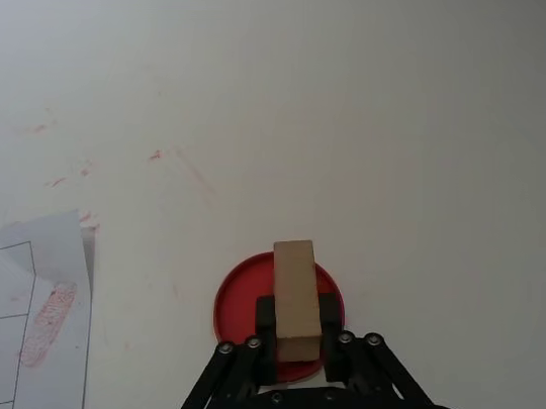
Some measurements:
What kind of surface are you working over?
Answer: I'm working over a plain, pale surface with some faint reddish marks on it.
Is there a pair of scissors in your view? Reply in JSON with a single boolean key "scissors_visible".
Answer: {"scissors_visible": false}
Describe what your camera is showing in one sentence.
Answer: My black gripper is around a light wooden block above a round red object on a pale surface, with a sheet of white paper bearing black lines and a red scribbled mark off to the left.
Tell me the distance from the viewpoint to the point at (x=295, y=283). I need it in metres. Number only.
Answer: 0.166
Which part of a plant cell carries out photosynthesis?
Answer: The chloroplast
